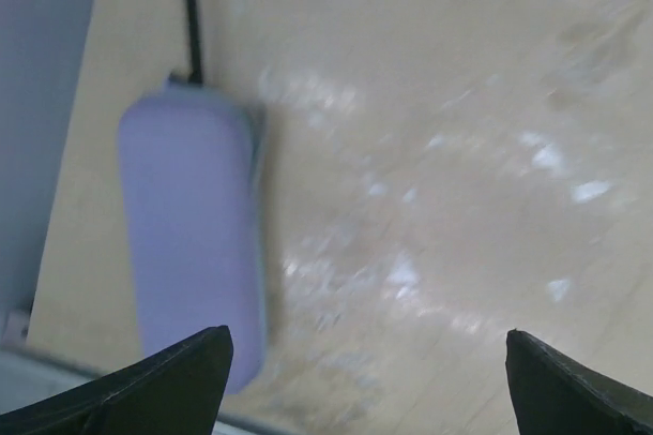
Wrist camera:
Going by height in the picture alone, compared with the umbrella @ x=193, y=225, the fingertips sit lower.
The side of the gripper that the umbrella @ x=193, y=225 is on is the left.
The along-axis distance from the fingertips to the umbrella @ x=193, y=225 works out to 0.10 metres.
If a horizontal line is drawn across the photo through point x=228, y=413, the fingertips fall above it.
